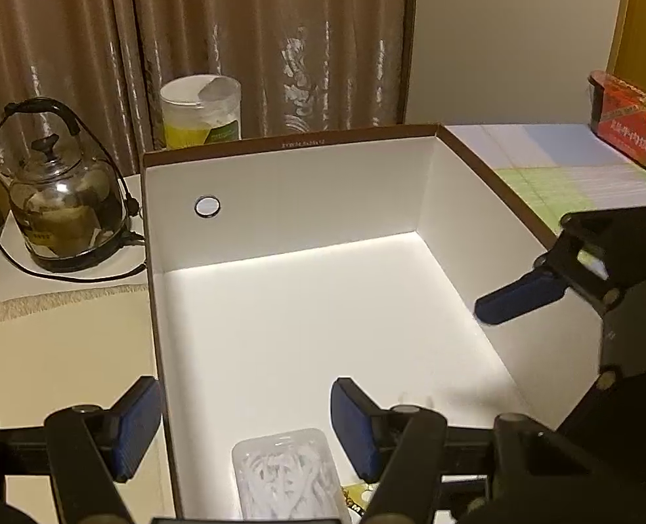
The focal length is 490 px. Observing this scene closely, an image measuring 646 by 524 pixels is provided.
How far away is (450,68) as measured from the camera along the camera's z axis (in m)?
1.248

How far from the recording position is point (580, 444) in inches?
5.55

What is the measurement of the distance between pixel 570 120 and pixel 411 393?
767mm

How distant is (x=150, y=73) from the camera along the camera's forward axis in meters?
1.280

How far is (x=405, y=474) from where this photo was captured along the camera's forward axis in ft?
0.248

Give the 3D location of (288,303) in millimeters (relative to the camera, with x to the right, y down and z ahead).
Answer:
(-27, 33, 389)

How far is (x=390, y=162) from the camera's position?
1.295ft

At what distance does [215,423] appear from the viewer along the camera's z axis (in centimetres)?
30.4

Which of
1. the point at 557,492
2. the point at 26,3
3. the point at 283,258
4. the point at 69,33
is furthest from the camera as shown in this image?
the point at 69,33

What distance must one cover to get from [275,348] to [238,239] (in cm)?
10.1

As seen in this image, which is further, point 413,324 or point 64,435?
point 413,324

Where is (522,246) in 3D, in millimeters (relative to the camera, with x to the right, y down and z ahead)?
(138, -11, 318)

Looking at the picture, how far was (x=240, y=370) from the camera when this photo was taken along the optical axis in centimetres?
33.8

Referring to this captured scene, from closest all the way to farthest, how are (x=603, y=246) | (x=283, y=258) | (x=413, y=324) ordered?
(x=603, y=246)
(x=413, y=324)
(x=283, y=258)

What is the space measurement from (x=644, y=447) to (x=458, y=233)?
0.285 meters

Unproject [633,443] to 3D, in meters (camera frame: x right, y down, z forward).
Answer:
(0.101, 0.056, 0.125)

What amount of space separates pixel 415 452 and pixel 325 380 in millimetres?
259

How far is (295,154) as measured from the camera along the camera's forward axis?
1.197 feet

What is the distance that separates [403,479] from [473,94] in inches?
49.21

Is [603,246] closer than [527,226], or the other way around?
[603,246]

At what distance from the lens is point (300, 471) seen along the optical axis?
0.851 ft

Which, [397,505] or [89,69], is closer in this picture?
[397,505]

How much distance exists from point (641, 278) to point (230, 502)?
248mm
